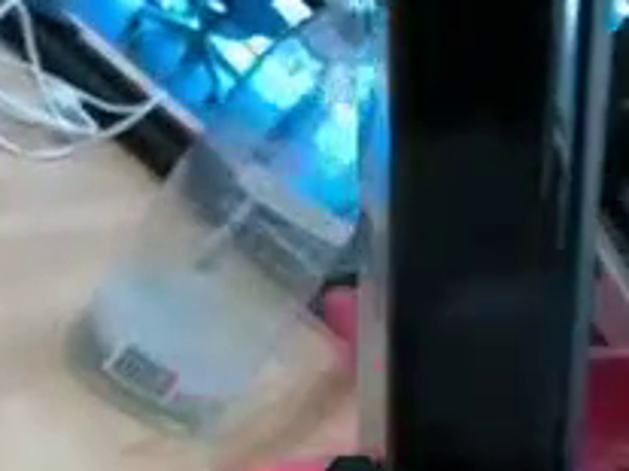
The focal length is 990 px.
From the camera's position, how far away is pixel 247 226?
16.05 inches

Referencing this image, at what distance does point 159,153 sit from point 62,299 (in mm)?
264

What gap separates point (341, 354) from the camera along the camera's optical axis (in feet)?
2.136

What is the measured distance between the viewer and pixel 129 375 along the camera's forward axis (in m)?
0.423

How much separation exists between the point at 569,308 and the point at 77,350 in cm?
39.5

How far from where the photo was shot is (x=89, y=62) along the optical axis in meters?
0.786

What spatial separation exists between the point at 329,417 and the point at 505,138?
508mm

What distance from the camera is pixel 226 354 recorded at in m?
0.426

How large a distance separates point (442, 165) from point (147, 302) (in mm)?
369

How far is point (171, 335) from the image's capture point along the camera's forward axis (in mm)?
419

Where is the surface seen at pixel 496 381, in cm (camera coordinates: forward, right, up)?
(6.3, 1.2, -1.0)

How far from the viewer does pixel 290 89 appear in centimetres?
40.4

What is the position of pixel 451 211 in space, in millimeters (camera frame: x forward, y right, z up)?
(61, 8, 1)

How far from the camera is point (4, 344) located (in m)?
0.414

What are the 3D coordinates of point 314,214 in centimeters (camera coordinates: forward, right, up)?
(40.7, 0.0, 0.8)

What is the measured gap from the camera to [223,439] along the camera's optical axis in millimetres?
461
